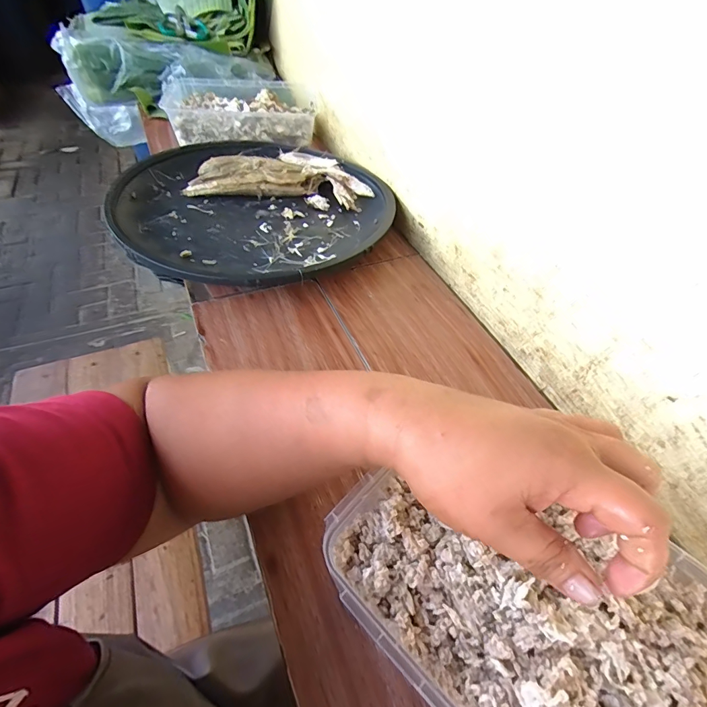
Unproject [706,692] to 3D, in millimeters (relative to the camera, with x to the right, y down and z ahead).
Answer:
(183, 175, 207)

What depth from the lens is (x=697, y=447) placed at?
292 mm

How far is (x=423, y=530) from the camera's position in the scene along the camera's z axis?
25.3cm

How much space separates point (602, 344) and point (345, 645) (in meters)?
0.31

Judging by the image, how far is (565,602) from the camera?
0.745 feet

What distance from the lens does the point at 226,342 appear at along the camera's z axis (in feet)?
1.42

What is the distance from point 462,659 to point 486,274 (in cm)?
36.2

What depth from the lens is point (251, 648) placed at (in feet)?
1.43

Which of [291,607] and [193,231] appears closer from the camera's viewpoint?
[291,607]

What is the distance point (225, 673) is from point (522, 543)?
0.38 metres

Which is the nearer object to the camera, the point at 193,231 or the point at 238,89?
the point at 193,231

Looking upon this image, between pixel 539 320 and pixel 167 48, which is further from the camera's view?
pixel 167 48

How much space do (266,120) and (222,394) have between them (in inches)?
23.21

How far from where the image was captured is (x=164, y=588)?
1.819 ft

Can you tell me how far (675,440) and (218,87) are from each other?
0.87 m

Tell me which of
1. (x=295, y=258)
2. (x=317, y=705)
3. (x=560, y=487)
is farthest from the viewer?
(x=295, y=258)

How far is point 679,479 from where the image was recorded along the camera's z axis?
12.22 inches

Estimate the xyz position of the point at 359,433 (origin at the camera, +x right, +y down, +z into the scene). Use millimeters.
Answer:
(3, 43, 212)

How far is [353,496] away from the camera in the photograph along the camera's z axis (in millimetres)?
253

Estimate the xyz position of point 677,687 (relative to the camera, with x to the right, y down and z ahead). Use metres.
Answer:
(0.166, 0.171, 0.204)

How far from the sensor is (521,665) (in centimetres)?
21.1

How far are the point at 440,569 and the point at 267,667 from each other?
0.991 ft

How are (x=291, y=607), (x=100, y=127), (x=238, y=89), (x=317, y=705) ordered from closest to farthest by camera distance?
(x=317, y=705) < (x=291, y=607) < (x=238, y=89) < (x=100, y=127)
